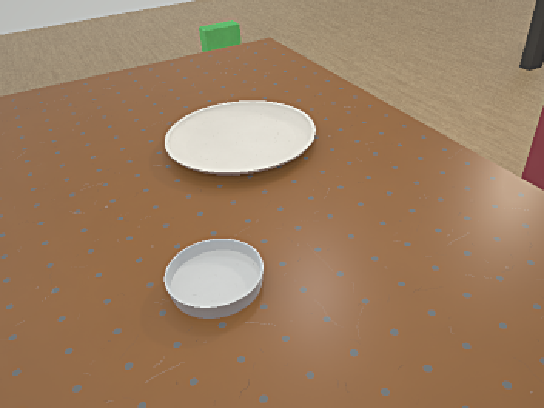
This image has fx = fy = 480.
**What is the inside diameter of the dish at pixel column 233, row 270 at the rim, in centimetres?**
8 cm.

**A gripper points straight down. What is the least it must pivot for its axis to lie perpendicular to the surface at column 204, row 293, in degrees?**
0°.

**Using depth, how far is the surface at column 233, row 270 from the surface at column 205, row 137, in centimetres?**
25 cm.

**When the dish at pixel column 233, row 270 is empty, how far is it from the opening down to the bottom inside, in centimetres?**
1 cm.

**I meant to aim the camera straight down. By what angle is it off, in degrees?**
54°.

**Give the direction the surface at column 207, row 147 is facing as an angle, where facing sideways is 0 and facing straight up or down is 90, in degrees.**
90°.

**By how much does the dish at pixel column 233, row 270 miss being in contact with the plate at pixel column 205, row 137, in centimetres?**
11 cm.

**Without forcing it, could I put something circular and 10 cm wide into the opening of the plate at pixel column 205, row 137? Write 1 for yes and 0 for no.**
1

